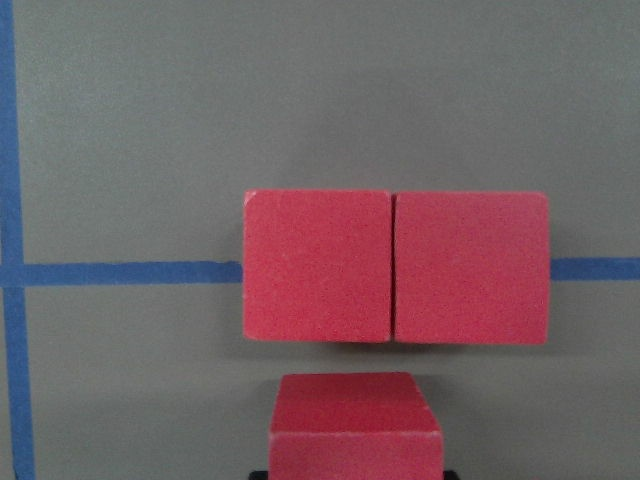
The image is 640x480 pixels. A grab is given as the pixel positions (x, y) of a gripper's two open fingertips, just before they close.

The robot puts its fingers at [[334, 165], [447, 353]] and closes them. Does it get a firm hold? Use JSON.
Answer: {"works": true}

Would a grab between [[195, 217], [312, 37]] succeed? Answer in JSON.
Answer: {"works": false, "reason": "slips"}

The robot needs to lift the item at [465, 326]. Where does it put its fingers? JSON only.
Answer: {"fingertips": [[382, 350], [384, 169]]}

